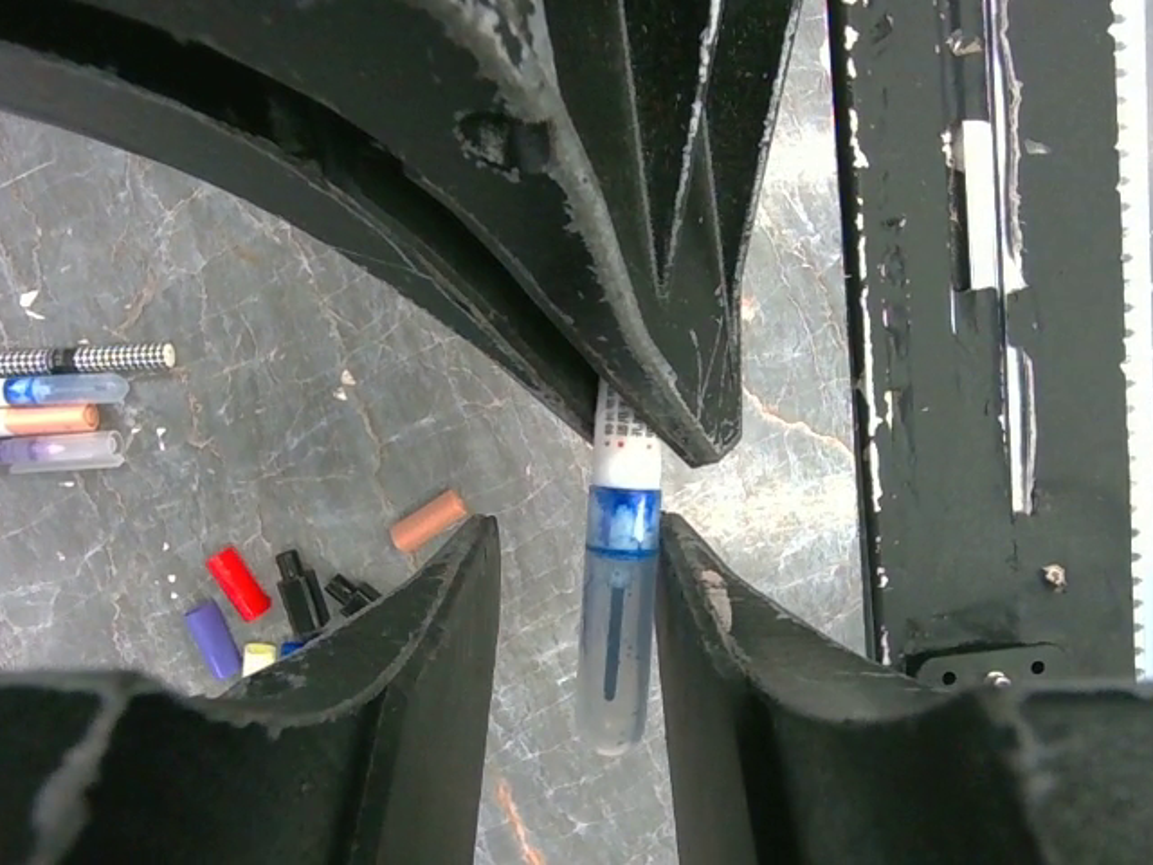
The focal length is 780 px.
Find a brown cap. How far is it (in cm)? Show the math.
Pixel: (54, 418)
Endpoints: (6, 422), (97, 417)
Size in the image = sqrt((97 - 6)^2 + (422 - 417)^2) = 91 px
Real size: about 3.4 cm
Distance from the camera = focal length * real size / size in the image = 780 * 3.4 / 91 = 29.1 cm
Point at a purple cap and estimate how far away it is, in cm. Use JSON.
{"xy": [204, 620], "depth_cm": 31.4}
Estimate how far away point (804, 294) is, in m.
0.325
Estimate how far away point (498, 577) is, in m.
0.143
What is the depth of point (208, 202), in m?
0.307
